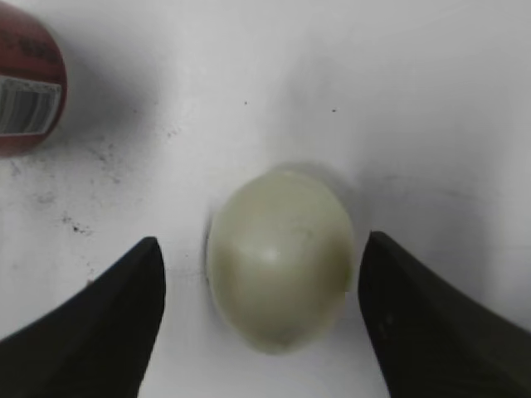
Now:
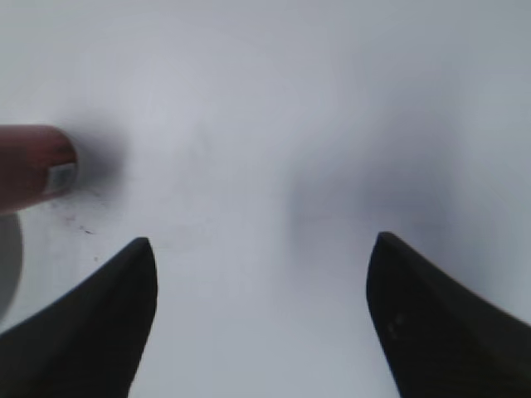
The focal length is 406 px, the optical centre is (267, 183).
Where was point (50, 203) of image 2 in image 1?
[8, 164]
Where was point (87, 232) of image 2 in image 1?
[76, 229]
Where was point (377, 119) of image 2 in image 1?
out of view
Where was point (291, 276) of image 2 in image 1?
hidden
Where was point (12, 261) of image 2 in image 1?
out of view
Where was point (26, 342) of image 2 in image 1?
on the gripper
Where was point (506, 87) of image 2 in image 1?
out of view
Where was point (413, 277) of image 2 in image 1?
on the gripper
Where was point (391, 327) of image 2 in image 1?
on the gripper
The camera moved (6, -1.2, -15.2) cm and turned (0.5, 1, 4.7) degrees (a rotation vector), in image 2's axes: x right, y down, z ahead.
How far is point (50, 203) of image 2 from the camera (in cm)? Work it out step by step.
Same point in image 1: (8, 164)
Lens distortion: small
Without the rotation = (8, 164) rotated by (-0.5, -1, -4.7) degrees = (-3, 189)
Shift in x = -3 - 50 = -53 px
Pixels from centre = -3 - 267 = -270 px
Depth = (focal length * move right - pixels from centre * move ahead) / shift = (406 * 6 - (-270) * (-15.2)) / (-53) = (2436 - 4104) / (-53) = -1668 / (-53) = 31.5 cm
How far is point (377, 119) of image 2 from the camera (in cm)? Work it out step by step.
Same point in image 1: out of view, so can't triangulate
Depth by eye: about 30.1 cm
